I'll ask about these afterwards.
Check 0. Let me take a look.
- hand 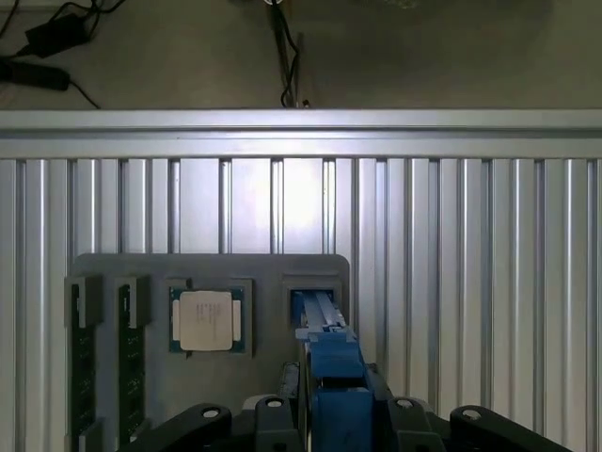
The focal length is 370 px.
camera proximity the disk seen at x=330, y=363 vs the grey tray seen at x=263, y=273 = The disk
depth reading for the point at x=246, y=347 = 26.2 centimetres
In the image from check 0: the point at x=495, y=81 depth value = 109.9 centimetres
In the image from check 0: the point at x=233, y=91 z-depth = 112.2 centimetres
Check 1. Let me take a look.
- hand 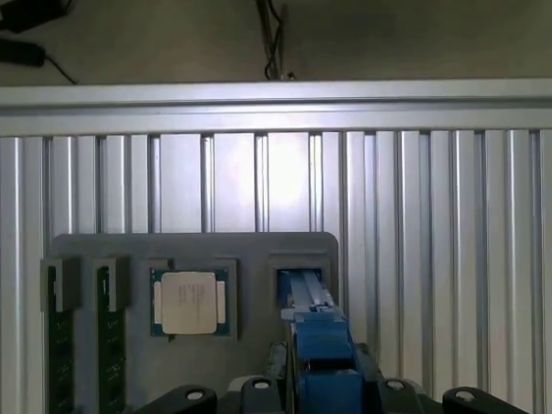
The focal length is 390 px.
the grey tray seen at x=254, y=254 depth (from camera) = 27.3 centimetres
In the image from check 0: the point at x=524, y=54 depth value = 110.5 centimetres
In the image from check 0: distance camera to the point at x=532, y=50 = 110.6 centimetres
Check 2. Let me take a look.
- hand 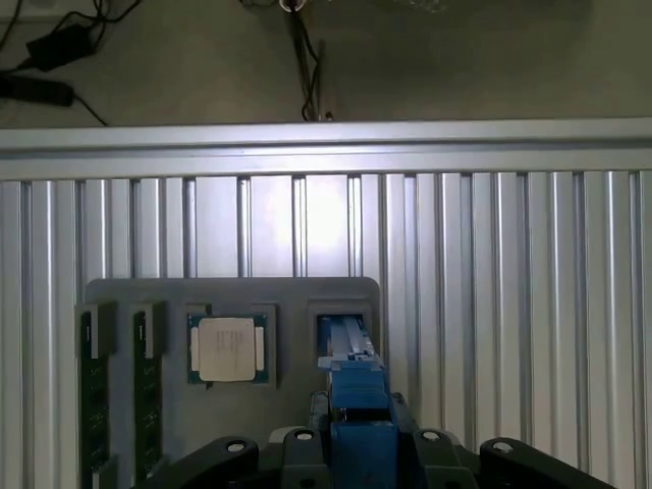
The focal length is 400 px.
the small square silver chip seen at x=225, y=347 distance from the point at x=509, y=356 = 19.7 centimetres
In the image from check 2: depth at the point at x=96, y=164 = 28.7 centimetres
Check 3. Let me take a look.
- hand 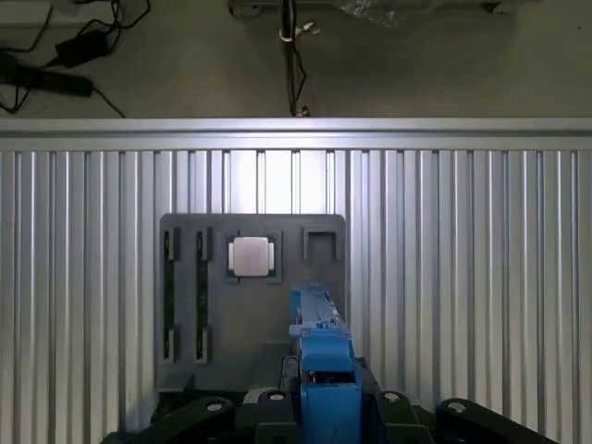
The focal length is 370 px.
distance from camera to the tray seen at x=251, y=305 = 40.4 centimetres
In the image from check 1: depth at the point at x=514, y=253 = 27.2 centimetres
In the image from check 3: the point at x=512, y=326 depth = 40.8 centimetres
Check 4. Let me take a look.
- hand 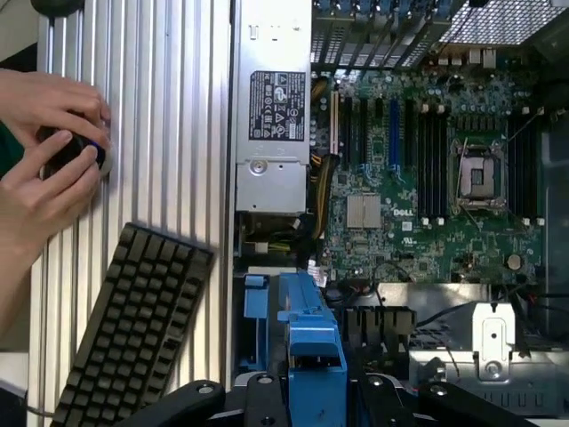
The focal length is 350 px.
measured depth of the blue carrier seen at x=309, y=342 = 12.3 centimetres
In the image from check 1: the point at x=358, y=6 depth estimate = 110.3 centimetres
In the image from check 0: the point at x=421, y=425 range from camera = 9.3 centimetres
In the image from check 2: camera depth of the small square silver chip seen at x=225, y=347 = 26.3 centimetres
